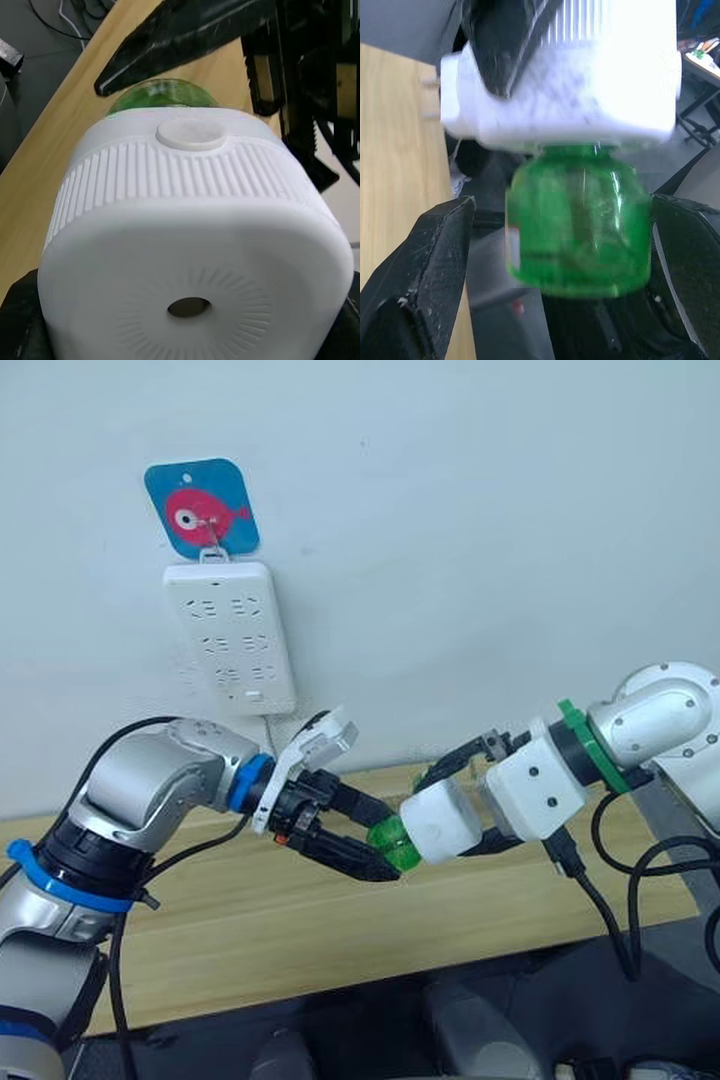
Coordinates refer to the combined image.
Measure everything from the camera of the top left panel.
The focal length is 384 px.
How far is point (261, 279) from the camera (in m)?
0.067
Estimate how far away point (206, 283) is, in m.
0.068
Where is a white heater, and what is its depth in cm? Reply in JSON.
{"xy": [197, 298], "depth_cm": 7.4}
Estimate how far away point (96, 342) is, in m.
0.075
